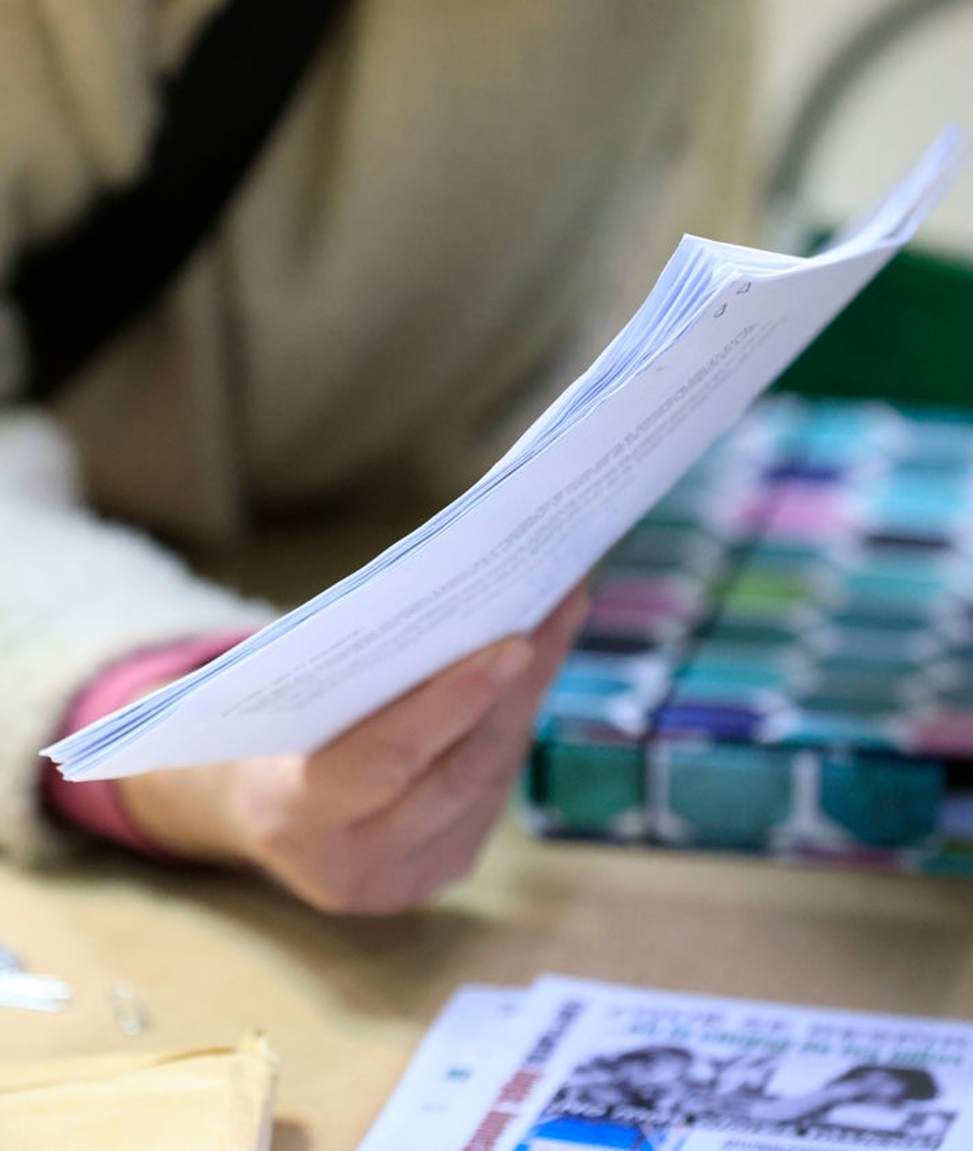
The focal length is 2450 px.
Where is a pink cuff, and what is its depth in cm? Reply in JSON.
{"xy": [99, 704], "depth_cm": 89.6}
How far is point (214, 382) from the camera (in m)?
1.177
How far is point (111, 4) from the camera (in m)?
1.021
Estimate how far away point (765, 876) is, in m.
0.900
